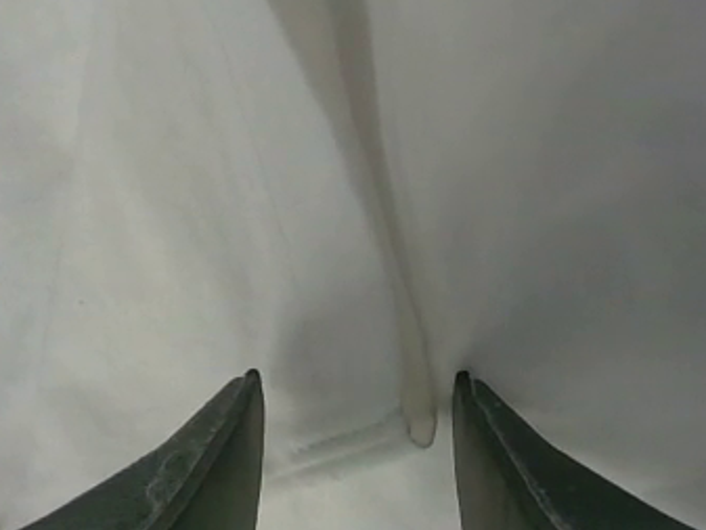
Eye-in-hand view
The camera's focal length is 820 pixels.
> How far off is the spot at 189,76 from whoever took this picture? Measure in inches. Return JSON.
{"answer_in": 5.9}
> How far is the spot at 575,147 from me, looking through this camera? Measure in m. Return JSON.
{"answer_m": 0.127}
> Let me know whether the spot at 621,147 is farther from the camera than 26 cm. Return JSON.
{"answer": false}
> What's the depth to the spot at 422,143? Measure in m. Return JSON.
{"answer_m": 0.137}
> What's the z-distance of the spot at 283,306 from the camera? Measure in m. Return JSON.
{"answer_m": 0.161}
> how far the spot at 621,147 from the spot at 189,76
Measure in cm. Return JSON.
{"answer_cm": 7.7}
